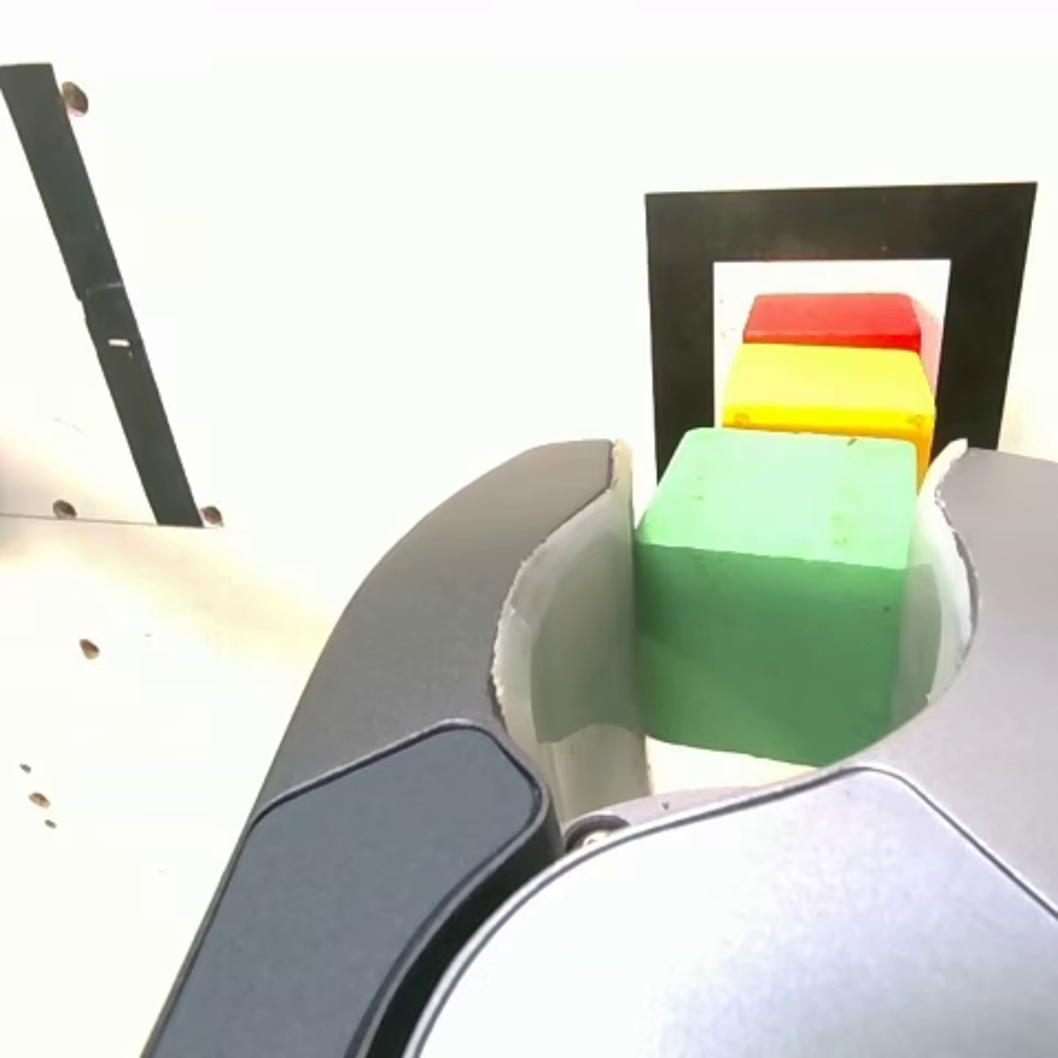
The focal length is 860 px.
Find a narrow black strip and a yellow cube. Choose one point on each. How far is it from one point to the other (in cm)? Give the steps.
Narrow black strip: pixel (29, 87), depth ≈ 24.9 cm
Yellow cube: pixel (843, 391), depth ≈ 16.8 cm
Gap in the image plane ≈ 24.0 cm
Depth gap = 24.9 - 16.8 = 8.1 cm
Distance = √(gap in the image plane² + depth gap²) = √(24.0² + 8.1²) = 25.3 cm
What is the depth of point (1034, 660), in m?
0.071
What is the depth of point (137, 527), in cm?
32.0
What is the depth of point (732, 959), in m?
0.052
